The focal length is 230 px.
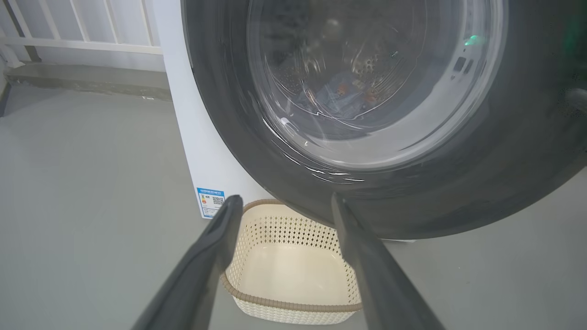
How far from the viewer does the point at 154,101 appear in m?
1.122

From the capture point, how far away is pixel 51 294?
414mm

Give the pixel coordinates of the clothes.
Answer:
[339,93]

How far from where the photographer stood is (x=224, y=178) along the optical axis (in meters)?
0.500

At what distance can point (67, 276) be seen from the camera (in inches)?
17.59

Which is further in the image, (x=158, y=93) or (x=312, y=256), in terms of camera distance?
(x=158, y=93)

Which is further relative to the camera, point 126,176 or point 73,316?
point 126,176

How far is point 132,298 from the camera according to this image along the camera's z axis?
43.2 cm

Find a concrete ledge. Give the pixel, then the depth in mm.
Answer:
(87, 79), 1055 mm

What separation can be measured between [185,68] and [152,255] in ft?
1.399

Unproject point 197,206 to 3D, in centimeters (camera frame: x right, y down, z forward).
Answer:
(-27.1, 13.5, 63.7)

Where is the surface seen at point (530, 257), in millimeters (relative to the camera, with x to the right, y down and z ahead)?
(674, 277, 599)

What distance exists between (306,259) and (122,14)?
1268 millimetres

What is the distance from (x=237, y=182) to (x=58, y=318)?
1.365 ft

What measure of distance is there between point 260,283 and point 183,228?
0.815ft

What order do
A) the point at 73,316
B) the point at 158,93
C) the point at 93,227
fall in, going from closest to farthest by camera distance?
the point at 73,316 < the point at 93,227 < the point at 158,93

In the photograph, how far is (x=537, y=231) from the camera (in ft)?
2.244

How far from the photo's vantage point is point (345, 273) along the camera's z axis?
0.514 meters

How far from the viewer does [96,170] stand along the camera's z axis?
2.332 feet
